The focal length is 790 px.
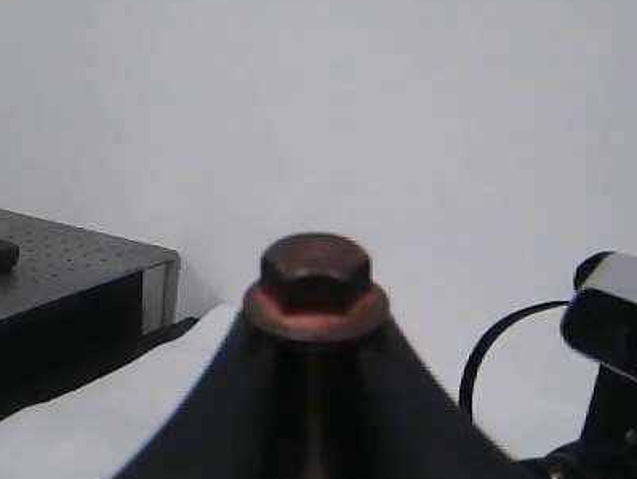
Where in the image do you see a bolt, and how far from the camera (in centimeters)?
(312,281), 10.6 centimeters

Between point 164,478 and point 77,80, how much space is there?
87.7 centimetres

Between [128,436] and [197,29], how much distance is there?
42.7 cm

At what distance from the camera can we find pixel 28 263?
0.779 m

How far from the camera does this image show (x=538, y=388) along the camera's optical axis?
2.476 feet

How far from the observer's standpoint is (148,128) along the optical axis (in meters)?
0.865

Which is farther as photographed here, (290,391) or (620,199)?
(620,199)

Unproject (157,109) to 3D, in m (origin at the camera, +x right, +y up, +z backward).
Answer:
(-0.177, 0.142, -0.856)

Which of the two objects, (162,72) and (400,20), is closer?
(400,20)

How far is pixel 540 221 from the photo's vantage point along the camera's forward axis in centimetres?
72.5

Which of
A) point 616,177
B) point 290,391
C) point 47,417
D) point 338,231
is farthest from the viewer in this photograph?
point 338,231

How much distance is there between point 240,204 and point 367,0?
0.251 metres

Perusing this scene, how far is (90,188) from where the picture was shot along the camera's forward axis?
2.984 feet

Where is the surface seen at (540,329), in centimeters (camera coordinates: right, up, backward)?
(20.2, -8.1, -74.3)

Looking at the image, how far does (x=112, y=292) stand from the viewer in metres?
0.776

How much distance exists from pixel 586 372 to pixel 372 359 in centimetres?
68.4

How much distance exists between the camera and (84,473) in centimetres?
54.5

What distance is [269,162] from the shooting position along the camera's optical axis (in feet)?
2.680
